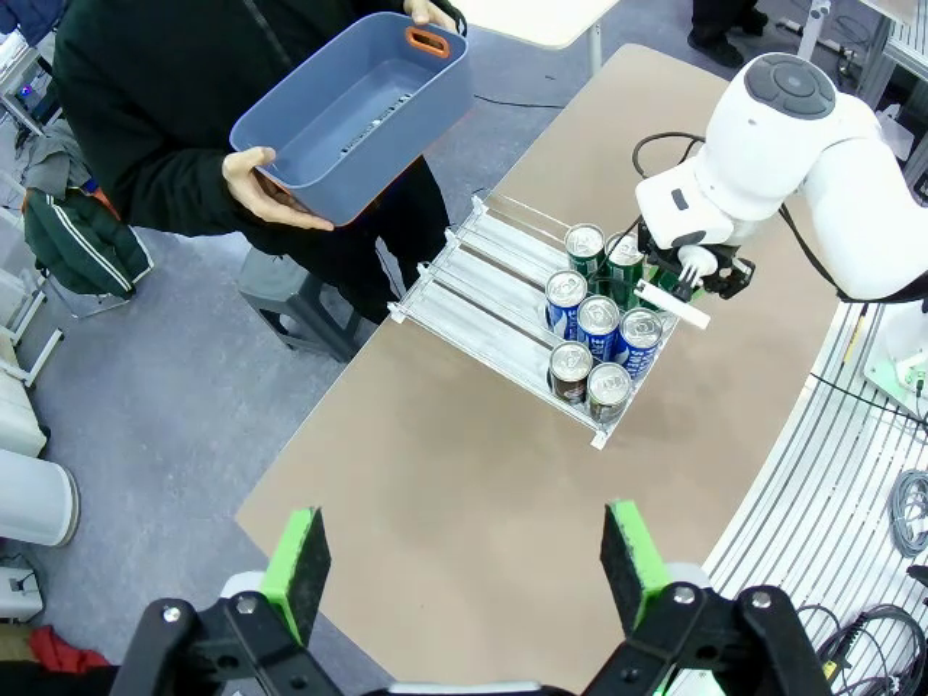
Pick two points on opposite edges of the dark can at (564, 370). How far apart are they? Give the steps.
True span ≈ 4.7 cm
Edge pixels: (550, 367), (588, 376)
Span in pixels = √((588 - 550)² + (376 - 367)²) = 39 px
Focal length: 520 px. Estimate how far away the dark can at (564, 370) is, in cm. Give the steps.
Distance = focal length × true span / span in pixels = 520 × 4.7 / 39 = 62.7 cm
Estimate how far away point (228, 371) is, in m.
1.90
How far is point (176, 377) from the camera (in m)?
1.94
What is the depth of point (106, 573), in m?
1.68
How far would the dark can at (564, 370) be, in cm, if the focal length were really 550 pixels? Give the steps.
Distance = focal length × true span / span in pixels = 550 × 4.7 / 39 = 66.3 cm
